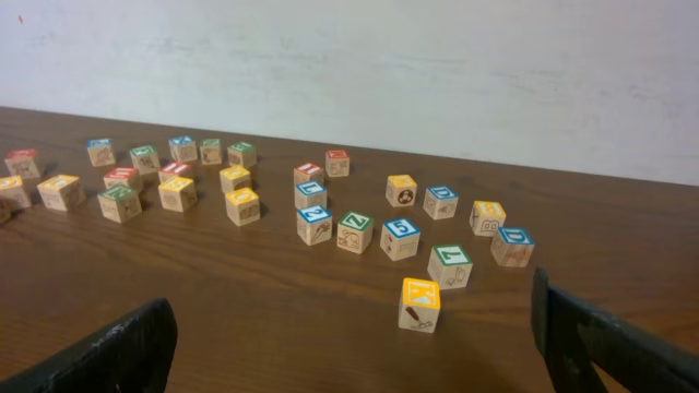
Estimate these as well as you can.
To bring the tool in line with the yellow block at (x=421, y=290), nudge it right.
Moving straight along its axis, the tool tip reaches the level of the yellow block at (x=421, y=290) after 16.4 cm.
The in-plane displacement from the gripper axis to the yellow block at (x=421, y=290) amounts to 6.1 cm to the right and 12.4 cm down.
